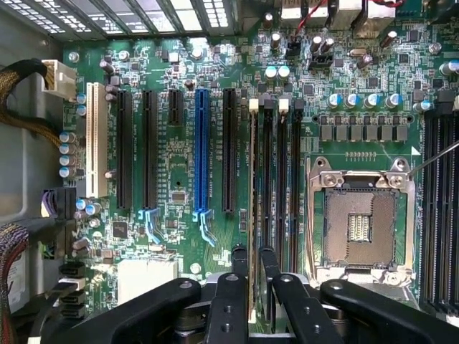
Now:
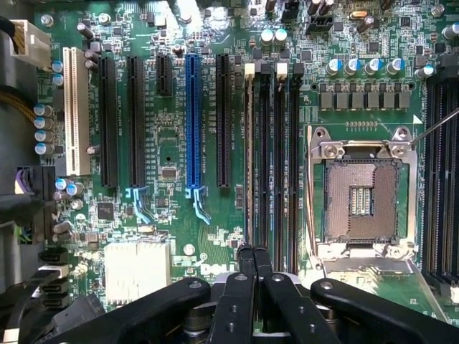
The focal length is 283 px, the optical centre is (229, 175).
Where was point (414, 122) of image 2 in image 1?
[412, 153]
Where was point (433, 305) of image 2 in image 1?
hidden
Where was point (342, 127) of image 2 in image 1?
[342, 157]
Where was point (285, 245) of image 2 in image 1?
[286, 268]
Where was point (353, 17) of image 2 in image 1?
[353, 54]
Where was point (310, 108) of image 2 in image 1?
[312, 139]
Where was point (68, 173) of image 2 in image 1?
[87, 196]
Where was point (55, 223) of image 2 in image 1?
[75, 240]
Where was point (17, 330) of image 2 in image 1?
[39, 338]
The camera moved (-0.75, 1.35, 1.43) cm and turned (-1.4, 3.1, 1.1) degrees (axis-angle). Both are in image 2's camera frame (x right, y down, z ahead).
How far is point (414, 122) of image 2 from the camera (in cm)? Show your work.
Same point in image 1: (412, 153)
Lens distortion: small
Corrected for the turn = (412, 153) rotated by (1.4, -3.1, -1.1) degrees = (391, 144)
Parallax in x = 391 - 414 = -23 px
Pixels from centre = 391 - 229 = 162 px
Depth = (focal length * move right - pixels from centre * move ahead) / parallax = (283 * (-0.75) - 162 * 1.43) / (-23) = (-212.25 - 231.66) / (-23) = -443.91 / (-23) = 19.3 cm
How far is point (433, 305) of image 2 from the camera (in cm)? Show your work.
Same point in image 1: hidden, so can't triangulate
Estimated depth: about 19.1 cm
